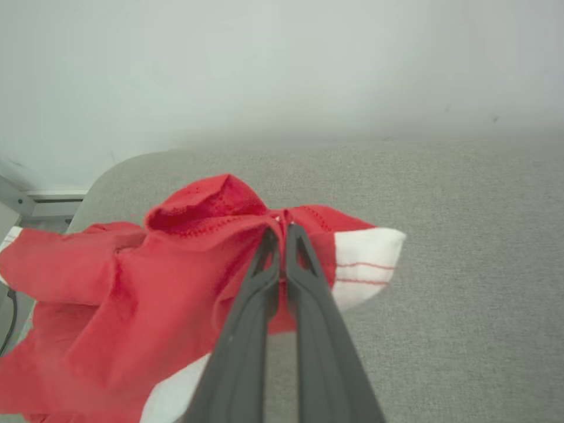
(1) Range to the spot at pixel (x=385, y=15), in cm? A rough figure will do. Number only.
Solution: 33
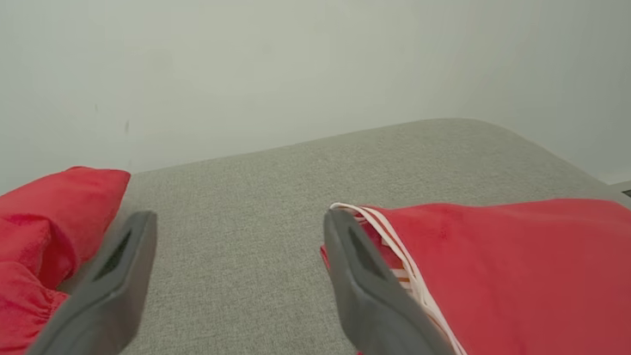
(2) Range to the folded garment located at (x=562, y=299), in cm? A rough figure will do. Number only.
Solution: 23
